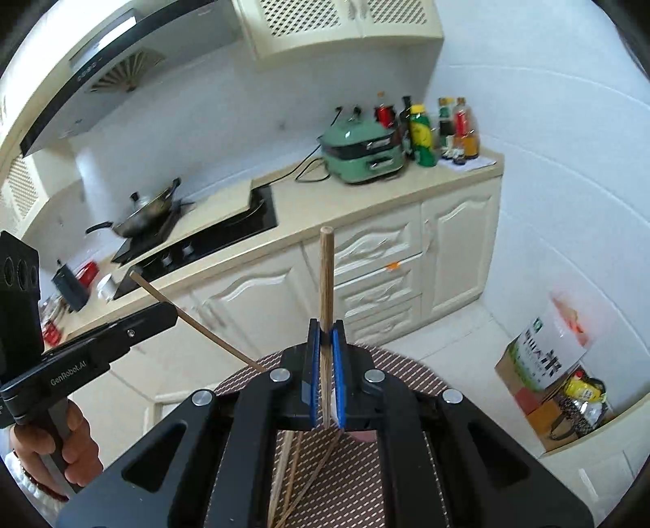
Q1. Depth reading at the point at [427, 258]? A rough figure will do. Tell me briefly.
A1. Maybe 89 cm.

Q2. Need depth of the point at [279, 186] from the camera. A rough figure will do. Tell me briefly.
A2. It's roughly 102 cm from the lens.

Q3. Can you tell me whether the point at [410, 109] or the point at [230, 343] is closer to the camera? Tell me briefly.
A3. the point at [410, 109]

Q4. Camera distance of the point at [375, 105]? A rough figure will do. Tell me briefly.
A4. That's 101 cm.

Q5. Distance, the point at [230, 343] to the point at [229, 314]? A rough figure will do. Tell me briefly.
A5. Somewhere around 17 cm.

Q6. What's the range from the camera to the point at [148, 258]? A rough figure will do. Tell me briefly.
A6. The point at [148, 258] sits about 80 cm away.

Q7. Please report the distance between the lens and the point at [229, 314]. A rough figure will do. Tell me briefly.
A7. It's about 81 cm away.

